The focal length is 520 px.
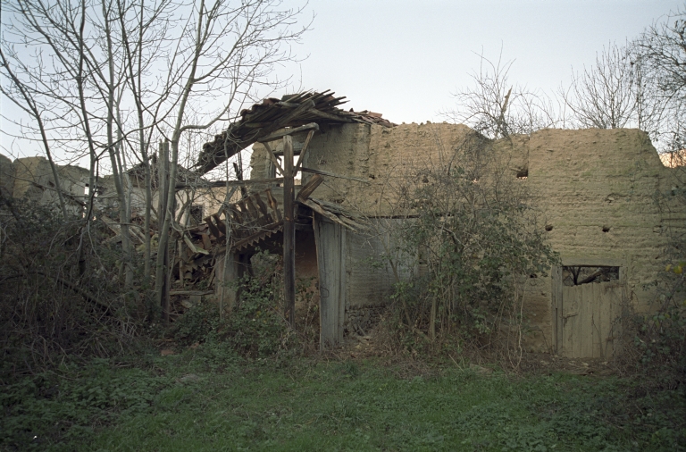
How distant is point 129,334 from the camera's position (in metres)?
7.63

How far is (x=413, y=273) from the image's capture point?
889cm

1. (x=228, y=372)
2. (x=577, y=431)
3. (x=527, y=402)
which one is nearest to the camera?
(x=577, y=431)

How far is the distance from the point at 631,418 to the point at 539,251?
318cm

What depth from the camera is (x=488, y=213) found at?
7930 millimetres

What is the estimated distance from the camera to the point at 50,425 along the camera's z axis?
195 inches

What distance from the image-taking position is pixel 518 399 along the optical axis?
6250 mm

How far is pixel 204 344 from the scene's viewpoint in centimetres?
828

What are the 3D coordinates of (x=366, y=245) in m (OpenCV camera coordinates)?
(0.49, 0.40, 10.63)

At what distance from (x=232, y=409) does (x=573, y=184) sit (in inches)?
265

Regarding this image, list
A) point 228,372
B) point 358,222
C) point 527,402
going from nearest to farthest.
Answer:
point 527,402 → point 228,372 → point 358,222

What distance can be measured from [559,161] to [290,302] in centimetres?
533

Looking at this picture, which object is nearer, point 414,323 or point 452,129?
point 414,323

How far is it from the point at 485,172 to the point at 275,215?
3.76m

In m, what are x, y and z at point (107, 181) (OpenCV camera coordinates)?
(-6.35, -1.19, 13.92)

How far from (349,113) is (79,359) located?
6.57 meters

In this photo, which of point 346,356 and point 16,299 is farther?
point 346,356

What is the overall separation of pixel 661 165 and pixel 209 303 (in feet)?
27.4

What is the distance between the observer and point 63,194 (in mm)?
8180

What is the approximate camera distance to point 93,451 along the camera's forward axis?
4566mm

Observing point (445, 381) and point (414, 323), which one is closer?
point (445, 381)

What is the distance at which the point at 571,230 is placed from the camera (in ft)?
29.0

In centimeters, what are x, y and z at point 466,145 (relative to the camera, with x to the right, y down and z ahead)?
(221, -145, 924)
